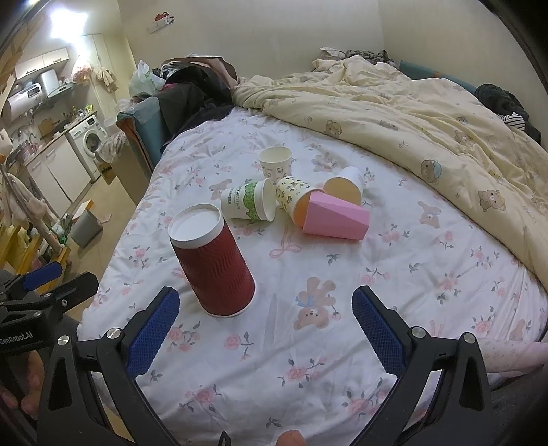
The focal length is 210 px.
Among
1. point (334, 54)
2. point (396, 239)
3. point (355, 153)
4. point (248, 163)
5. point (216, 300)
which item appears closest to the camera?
point (216, 300)

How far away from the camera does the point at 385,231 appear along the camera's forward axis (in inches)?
11.99

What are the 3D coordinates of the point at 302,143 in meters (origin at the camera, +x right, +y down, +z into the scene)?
(0.102, -0.238, 0.550)

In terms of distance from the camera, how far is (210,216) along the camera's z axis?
0.21 m

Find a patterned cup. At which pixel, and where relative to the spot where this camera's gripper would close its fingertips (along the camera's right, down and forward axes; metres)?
(298, 199), offset (0.047, -0.079, 0.177)

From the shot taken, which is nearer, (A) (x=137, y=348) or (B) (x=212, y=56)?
(A) (x=137, y=348)

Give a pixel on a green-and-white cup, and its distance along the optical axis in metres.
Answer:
[248,204], 0.335 metres

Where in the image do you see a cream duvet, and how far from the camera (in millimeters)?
(428, 120), 442 millimeters

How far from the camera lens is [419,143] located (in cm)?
35.1

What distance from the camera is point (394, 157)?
0.39 metres

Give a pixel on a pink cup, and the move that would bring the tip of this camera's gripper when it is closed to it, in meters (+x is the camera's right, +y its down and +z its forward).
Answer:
(337, 218), offset (0.102, -0.051, 0.161)

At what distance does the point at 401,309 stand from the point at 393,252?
0.308ft

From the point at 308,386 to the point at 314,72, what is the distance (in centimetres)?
145.5

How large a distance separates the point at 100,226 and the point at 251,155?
1.42 m

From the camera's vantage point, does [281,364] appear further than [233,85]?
No

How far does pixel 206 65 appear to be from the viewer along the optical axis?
3.314 ft

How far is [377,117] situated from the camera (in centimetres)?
45.3

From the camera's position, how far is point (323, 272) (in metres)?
0.28

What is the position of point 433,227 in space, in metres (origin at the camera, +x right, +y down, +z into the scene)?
(0.288, -0.002, 0.277)

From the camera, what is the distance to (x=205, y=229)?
0.20 metres

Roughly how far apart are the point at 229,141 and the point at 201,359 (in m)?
0.59

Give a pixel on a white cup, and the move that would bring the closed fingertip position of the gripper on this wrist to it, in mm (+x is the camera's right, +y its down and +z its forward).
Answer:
[346,187], offset (128, -102, 186)

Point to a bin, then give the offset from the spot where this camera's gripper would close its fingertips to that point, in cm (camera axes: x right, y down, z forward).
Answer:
(86,225), offset (-132.6, -6.1, 100.7)
